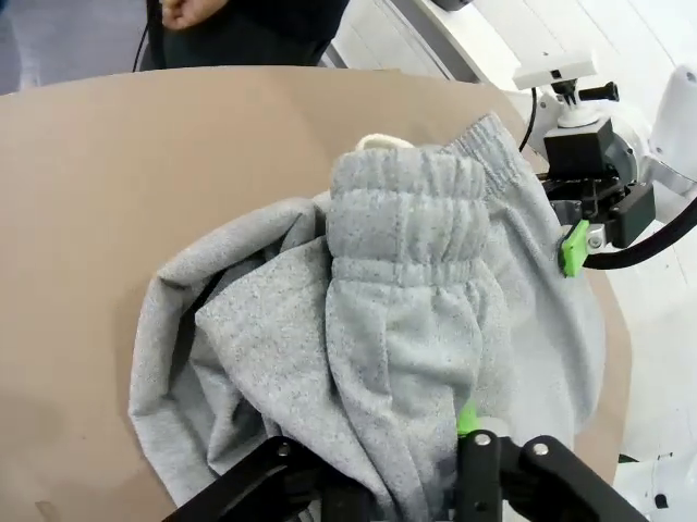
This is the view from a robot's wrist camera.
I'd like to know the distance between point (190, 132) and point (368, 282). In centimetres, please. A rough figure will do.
15 cm
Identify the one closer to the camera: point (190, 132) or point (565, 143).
Point (190, 132)
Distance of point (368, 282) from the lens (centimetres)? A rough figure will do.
10 cm
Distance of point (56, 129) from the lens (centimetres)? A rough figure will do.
14 cm
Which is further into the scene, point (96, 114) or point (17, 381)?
Point (96, 114)
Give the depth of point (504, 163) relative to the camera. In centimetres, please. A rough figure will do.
17 cm
